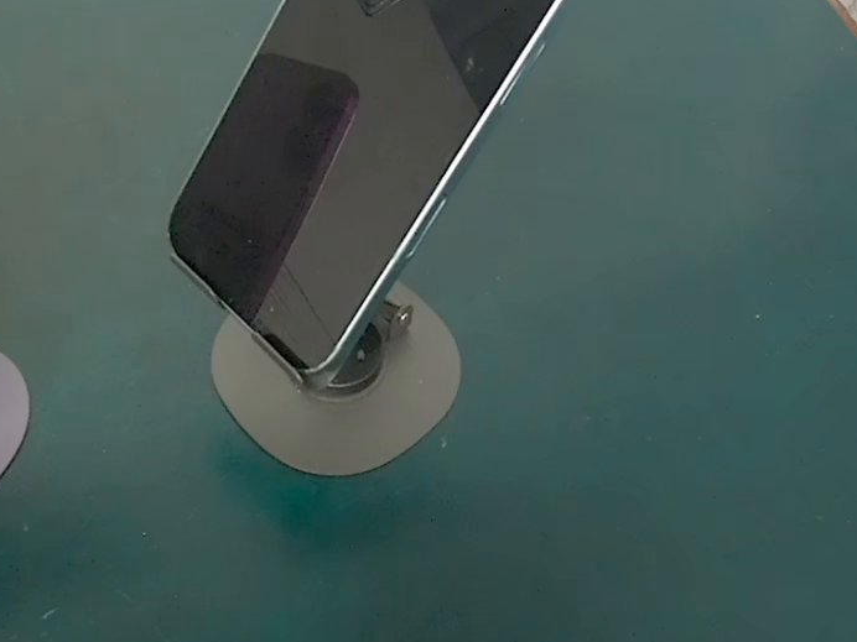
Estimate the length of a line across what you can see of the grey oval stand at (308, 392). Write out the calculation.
Actual size ~ 8.2 cm
Opposite edges: (227, 407), (460, 365)
Apparent size = sqrt((460 - 227)**2 + (407 - 365)**2) = 237 px
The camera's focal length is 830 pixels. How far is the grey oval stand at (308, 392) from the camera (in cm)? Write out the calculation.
Distance = focal length * actual size / apparent size = 830 * 8.2 / 237 = 28.7 cm
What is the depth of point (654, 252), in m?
0.329
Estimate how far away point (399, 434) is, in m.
0.277
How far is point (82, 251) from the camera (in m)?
0.323
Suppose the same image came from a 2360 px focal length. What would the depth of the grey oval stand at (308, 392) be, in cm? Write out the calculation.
Distance = focal length * actual size / apparent size = 2360 * 8.2 / 237 = 81.7 cm
